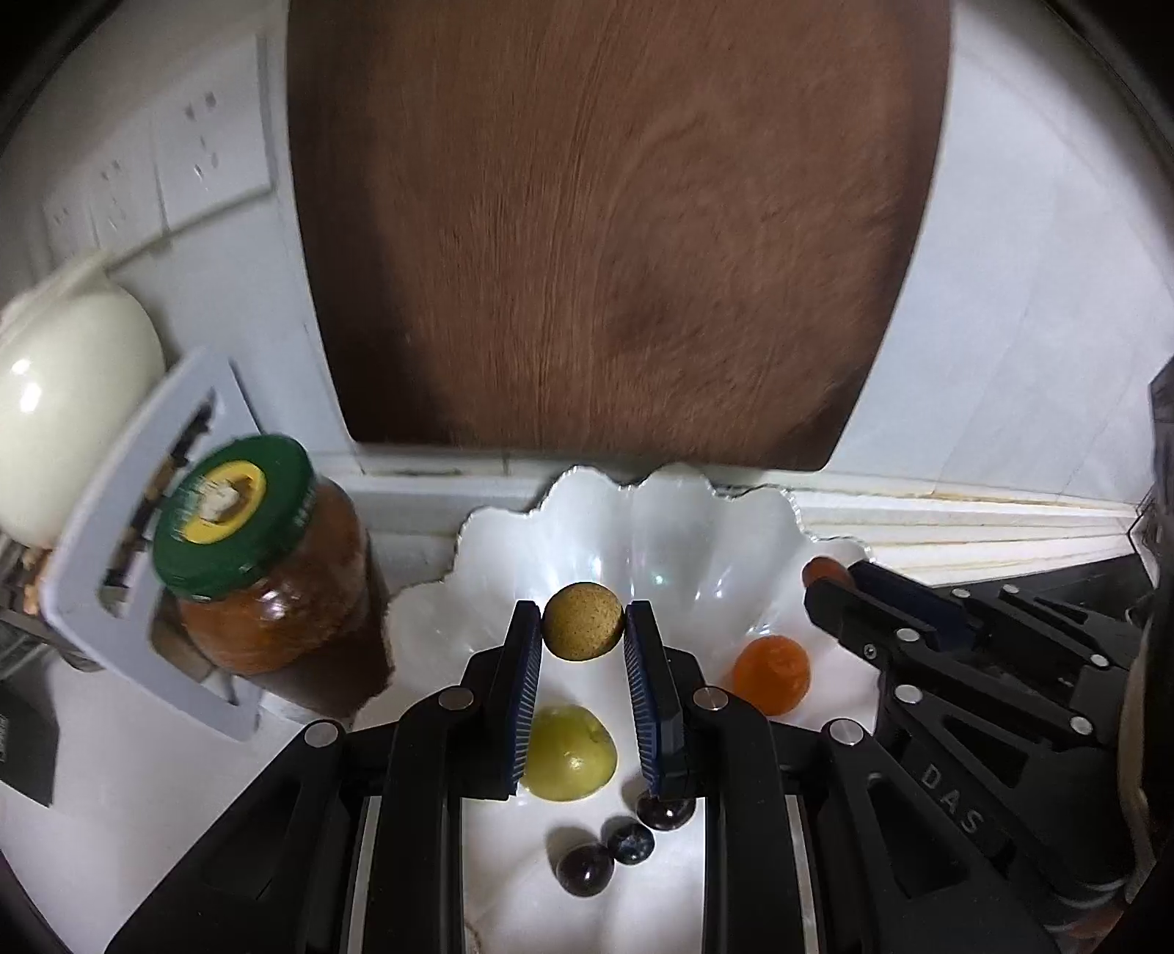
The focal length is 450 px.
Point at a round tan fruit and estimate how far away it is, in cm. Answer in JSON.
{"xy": [582, 621], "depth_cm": 11.1}
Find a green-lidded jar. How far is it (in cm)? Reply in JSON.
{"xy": [257, 557], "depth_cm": 12.4}
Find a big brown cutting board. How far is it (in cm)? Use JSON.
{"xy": [616, 219], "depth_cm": 14.4}
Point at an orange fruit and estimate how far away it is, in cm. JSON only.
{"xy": [771, 672], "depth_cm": 20.5}
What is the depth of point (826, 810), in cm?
5.2
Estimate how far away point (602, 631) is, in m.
0.11
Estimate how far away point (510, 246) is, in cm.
15.2
